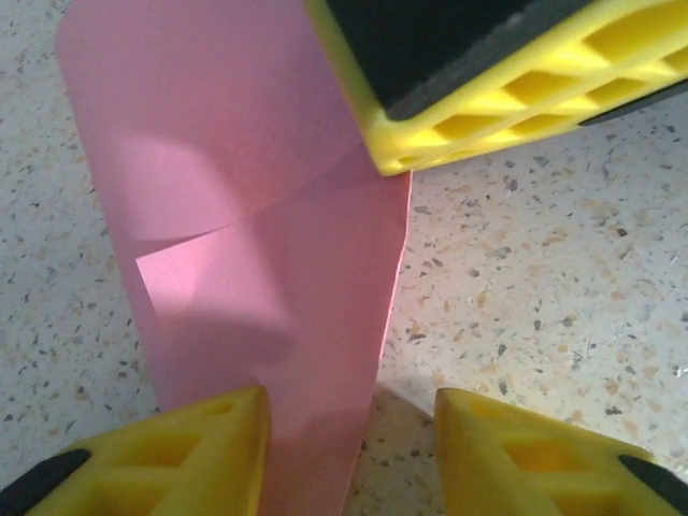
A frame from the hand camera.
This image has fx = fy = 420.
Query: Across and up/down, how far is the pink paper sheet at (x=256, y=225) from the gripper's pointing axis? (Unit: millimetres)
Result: 27 mm to the left and 27 mm up
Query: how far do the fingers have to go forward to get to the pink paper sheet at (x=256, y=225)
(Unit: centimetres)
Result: 4 cm
